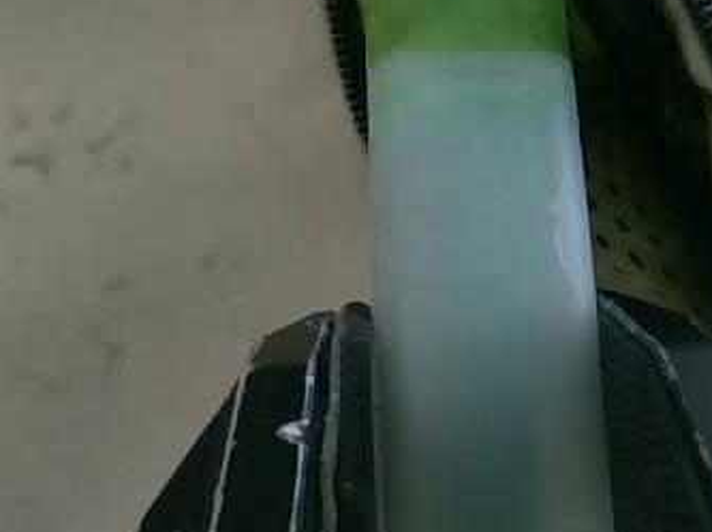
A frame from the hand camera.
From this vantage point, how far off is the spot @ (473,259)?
88 millimeters
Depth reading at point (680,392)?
70 millimeters
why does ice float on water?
ice is less dense than liquid water, so it floats.
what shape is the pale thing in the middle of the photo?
a long rectangle with rounded edges
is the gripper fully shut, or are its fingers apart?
its fingers are apart, with a pale object between them.
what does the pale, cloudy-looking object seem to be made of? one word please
plastic
